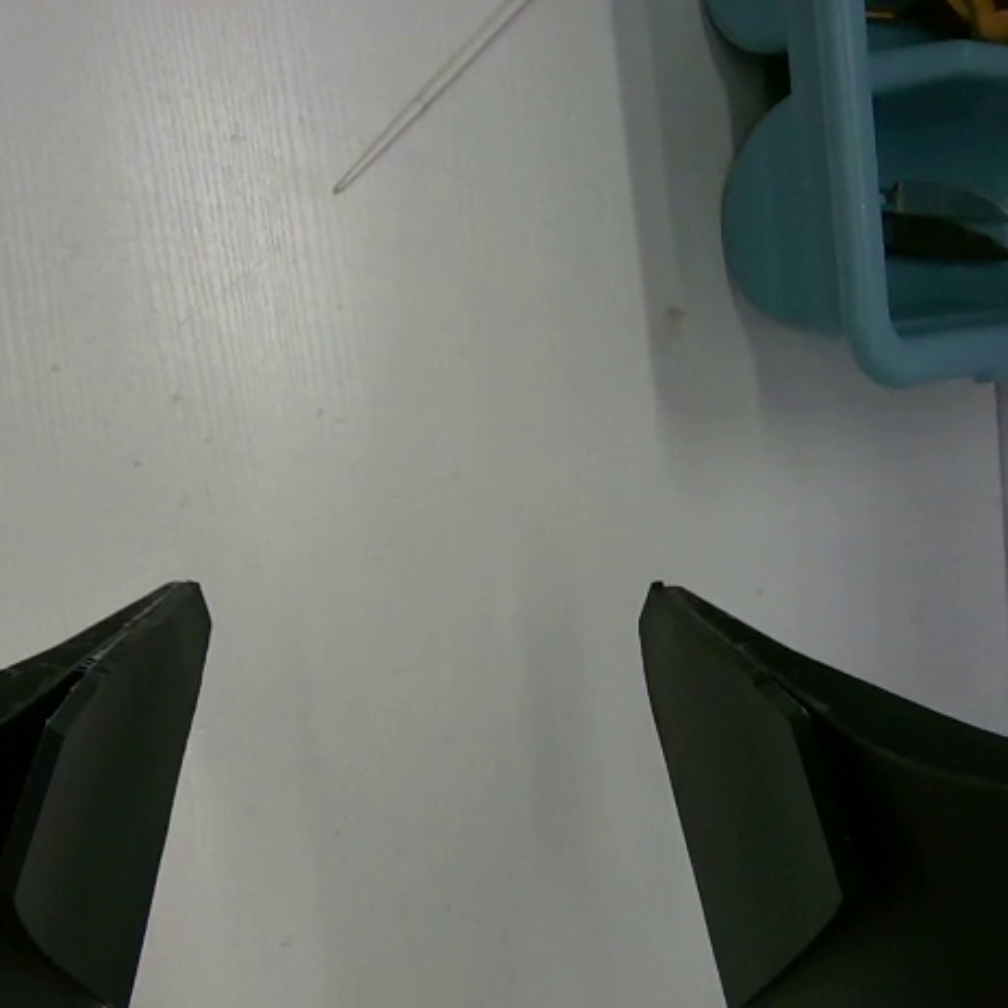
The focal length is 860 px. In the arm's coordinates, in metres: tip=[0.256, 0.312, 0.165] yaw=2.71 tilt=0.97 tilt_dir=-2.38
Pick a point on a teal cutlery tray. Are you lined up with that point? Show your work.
Teal cutlery tray: at (891, 105)
Going straight down, the gripper lands at: (201, 550)
Error right in the picture ≈ 0.318 m
Error up in the picture ≈ 0.205 m
Picture right, in the arm's axes = (cos(yaw), sin(yaw)) = (cos(2.71), sin(2.71)) = (-0.908, 0.418)
Picture up, in the arm's axes = (-sin(yaw), cos(yaw)) = (-0.418, -0.908)
Move = error right * picture right + error up * picture up = 0.318 * (-0.908, 0.418) + 0.205 * (-0.418, -0.908) = (-0.374, -0.053) m
Target = tip + move = (0.256, 0.312) + (-0.374, -0.053) = (-0.118, 0.259) m
Distance to move = sqrt((-0.374)^2 + (-0.053)^2) = 0.378 m
Lined up (within 0.02 m)? 0.378 >= 0.02, so no
